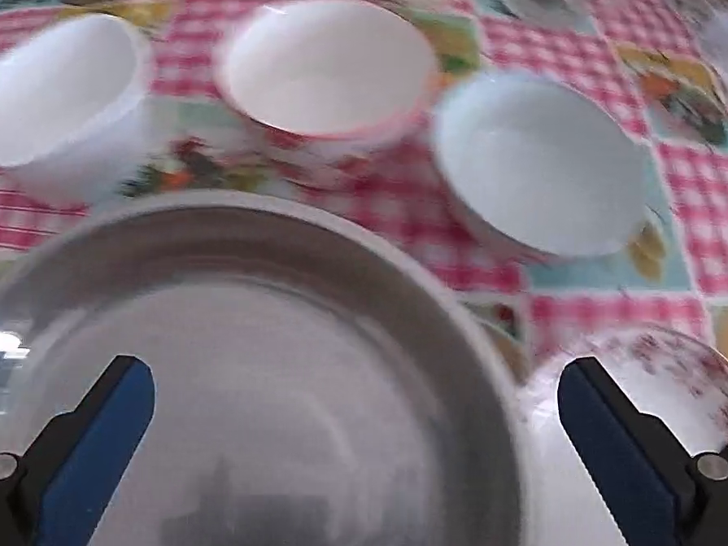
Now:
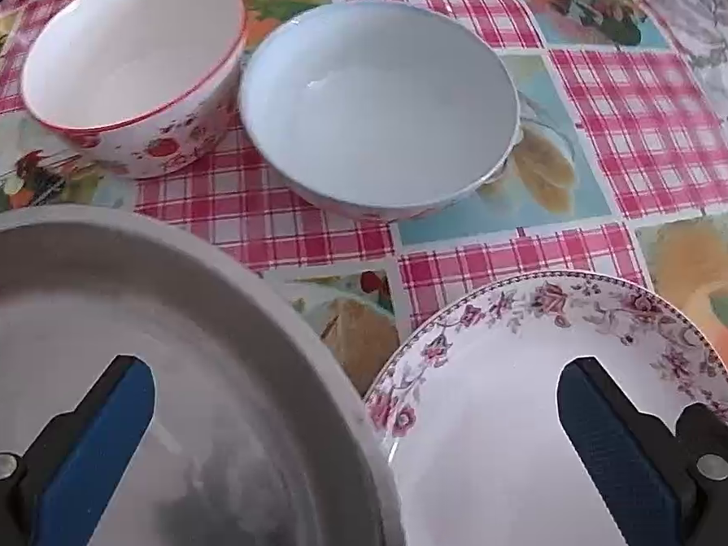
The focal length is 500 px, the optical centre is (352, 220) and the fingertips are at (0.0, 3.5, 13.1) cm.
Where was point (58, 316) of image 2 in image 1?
[233, 294]
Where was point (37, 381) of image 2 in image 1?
[200, 352]
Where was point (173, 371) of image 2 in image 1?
[348, 365]
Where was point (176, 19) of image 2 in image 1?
[366, 53]
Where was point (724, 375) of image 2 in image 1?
out of view
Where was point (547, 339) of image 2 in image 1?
[636, 381]
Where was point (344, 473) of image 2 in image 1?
[496, 476]
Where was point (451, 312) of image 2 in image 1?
[570, 347]
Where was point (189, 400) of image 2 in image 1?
[360, 395]
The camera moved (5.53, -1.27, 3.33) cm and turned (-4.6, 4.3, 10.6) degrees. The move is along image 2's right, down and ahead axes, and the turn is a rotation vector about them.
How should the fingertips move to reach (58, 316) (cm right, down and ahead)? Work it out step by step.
Same point in image 1: (233, 294)
Lens distortion: too large to triangulate
Depth by eye ≈ 15.8 cm
Right of the camera ≈ -10.8 cm
Down from the camera ≈ 3.5 cm
Offset = (right, down, depth) − fingertips = (-10.8, 3.5, 15.8) − (0.0, 3.5, 13.1) = (-10.8, 0.0, 2.7) cm
Would closing now pinch that exact spot? no
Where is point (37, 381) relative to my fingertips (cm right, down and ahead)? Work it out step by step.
Same point in image 1: (200, 352)
Lens distortion: too large to triangulate
Depth by eye ≈ 15.5 cm
Right of the camera ≈ -11.9 cm
Down from the camera ≈ 6.1 cm
Offset = (right, down, depth) − fingertips = (-11.9, 6.1, 15.5) − (0.0, 3.5, 13.1) = (-11.9, 2.6, 2.4) cm
Would closing now pinch that exact spot? no
